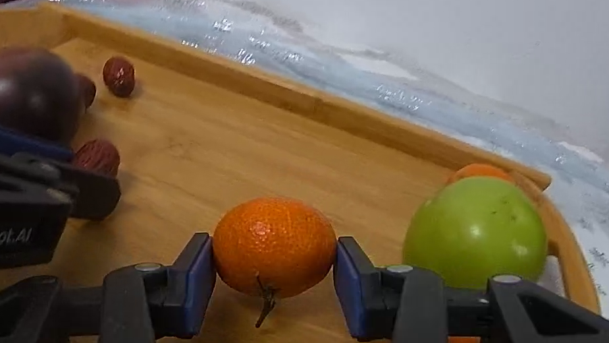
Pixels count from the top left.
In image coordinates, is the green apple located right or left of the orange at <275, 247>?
right
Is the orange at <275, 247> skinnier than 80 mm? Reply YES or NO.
YES
